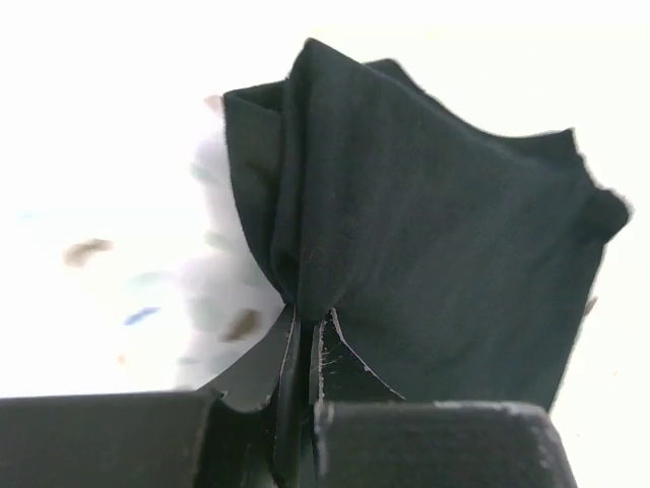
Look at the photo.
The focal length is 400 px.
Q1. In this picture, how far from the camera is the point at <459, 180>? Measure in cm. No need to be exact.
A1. 21 centimeters

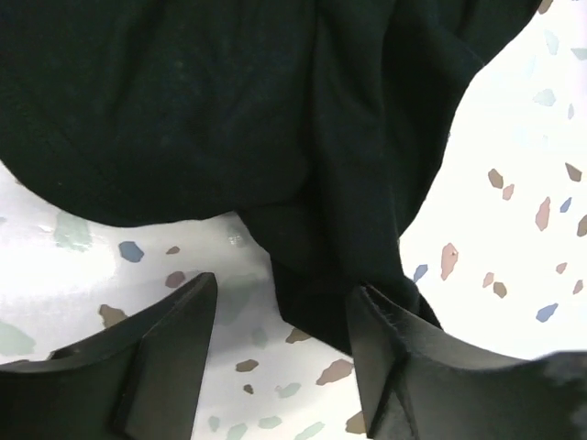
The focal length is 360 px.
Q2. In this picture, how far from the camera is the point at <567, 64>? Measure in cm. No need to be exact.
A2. 20 centimeters

